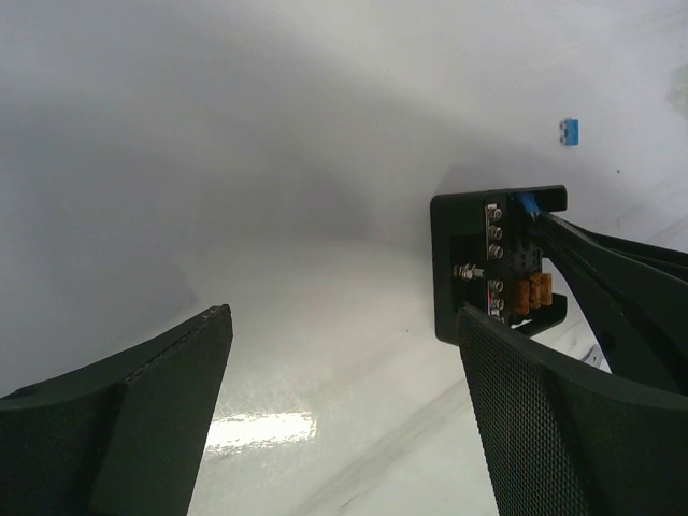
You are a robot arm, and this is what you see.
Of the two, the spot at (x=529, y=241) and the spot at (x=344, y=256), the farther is the spot at (x=529, y=241).
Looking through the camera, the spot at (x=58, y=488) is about 6.5 cm away.
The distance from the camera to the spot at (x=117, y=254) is 14.2 cm.
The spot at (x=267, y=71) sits 16.8 cm from the camera.
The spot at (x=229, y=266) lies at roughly 16.5 cm from the camera.
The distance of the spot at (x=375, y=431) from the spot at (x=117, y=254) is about 15.1 cm.
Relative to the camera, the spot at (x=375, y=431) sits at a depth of 21.8 cm.
